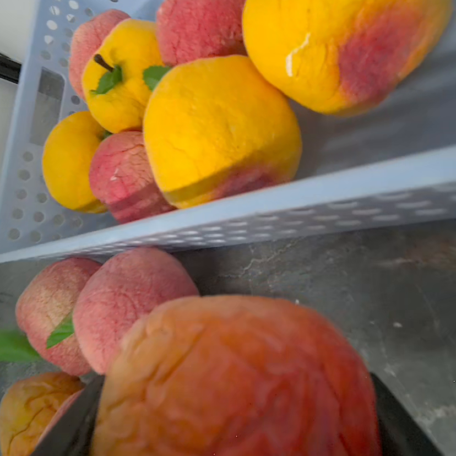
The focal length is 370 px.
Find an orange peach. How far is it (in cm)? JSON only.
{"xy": [237, 422], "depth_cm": 6.3}
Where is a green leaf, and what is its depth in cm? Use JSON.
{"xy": [1, 343], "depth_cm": 23.6}
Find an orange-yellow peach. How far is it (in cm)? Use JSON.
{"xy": [347, 13], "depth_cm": 11.9}
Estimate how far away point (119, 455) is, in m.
0.064
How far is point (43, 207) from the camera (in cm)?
30.6
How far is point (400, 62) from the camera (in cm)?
13.0
